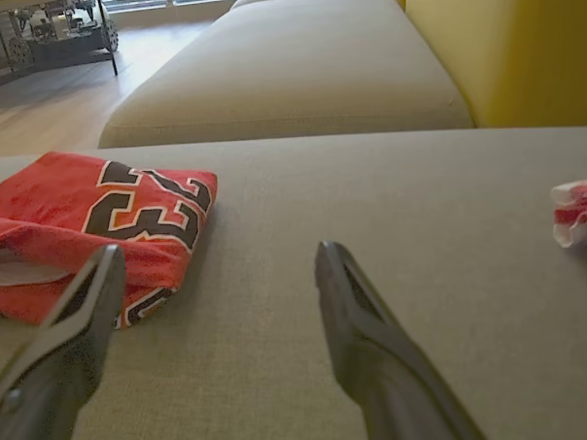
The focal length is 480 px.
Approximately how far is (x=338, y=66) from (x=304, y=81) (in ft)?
0.273

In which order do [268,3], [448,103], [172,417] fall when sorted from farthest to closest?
[268,3] > [448,103] > [172,417]

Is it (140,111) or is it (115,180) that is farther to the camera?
(140,111)

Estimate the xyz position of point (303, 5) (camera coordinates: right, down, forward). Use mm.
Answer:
(26, -609, 1375)

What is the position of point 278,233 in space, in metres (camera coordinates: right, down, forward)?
(-0.011, 0.009, 0.325)

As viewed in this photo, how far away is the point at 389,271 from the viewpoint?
289mm

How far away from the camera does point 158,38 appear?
10.281 feet

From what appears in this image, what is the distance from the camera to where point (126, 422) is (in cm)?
21.4

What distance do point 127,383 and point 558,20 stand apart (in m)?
0.590

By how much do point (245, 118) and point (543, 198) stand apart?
1.386 ft

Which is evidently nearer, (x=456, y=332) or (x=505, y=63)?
(x=456, y=332)

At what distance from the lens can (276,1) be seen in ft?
4.813

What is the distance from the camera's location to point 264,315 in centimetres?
26.3

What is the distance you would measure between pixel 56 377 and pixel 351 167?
352mm

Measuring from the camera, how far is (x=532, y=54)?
60.2cm

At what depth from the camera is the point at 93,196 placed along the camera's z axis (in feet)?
0.925

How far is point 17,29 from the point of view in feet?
8.757

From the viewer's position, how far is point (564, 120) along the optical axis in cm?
61.8

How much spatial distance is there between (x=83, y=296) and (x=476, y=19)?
775mm

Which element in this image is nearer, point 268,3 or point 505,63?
point 505,63

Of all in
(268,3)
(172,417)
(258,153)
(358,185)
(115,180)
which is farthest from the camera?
(268,3)

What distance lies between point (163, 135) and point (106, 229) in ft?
1.474

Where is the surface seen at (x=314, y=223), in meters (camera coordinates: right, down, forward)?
(0.013, 0.003, 0.333)
